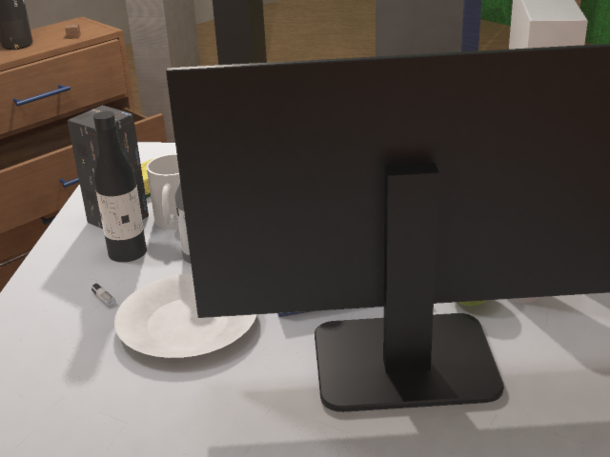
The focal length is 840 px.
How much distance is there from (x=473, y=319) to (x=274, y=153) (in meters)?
0.388

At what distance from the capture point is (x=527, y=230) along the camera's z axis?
0.964 meters

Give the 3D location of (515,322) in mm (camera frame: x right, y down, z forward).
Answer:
(281, 125, 1120)

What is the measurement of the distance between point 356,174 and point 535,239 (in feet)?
0.747

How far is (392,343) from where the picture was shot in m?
1.003

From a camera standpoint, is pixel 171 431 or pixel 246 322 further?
pixel 246 322

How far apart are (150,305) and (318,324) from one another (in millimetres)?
240

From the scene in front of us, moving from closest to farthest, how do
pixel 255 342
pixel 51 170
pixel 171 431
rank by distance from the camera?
pixel 171 431, pixel 255 342, pixel 51 170

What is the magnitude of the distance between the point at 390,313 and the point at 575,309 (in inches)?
12.20

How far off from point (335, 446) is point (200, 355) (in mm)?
238

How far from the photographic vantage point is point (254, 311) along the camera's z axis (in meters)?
1.002

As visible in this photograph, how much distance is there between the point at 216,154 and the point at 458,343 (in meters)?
0.407

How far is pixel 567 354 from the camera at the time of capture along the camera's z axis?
1.058 meters

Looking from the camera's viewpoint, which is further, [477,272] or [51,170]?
[51,170]

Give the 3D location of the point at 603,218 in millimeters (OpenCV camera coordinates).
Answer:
(342, -11, 960)

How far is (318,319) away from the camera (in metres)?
1.143

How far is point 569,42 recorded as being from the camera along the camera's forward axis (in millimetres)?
2255

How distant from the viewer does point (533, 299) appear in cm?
115.6

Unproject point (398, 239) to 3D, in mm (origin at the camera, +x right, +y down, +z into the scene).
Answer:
(104, 12, 930)

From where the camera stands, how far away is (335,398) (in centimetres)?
99.0

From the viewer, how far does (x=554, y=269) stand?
3.258 ft

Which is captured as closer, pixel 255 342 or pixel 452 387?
pixel 452 387

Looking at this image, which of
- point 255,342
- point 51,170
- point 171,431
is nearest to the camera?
point 171,431
